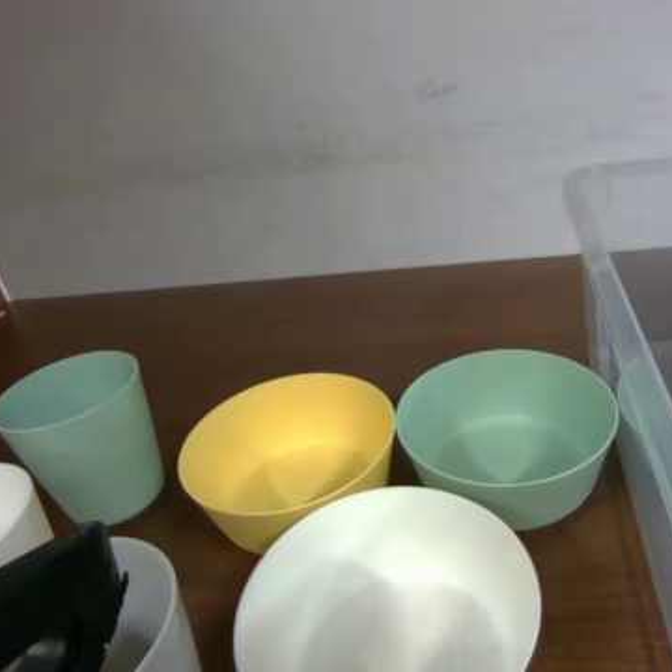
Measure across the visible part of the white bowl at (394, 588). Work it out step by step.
True size ≈ 11.8 cm
Opposite edges: (251, 579), (536, 579)
Apparent size = 536 - 251 = 285 px
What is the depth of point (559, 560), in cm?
29.5
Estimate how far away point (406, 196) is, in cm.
60.0
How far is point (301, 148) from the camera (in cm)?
58.7
